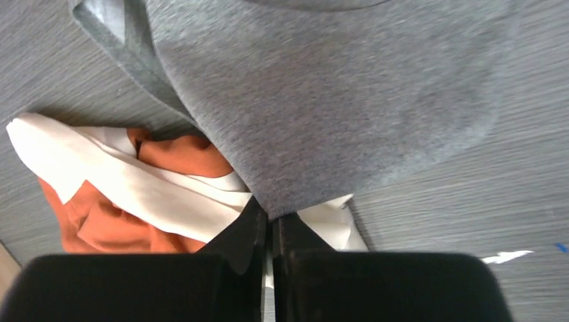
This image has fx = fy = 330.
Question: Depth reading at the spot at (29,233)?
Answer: 31.1 centimetres

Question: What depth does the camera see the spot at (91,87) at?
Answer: 20.6 centimetres

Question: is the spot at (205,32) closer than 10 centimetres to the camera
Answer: No

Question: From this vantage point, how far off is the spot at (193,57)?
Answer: 15.0 centimetres

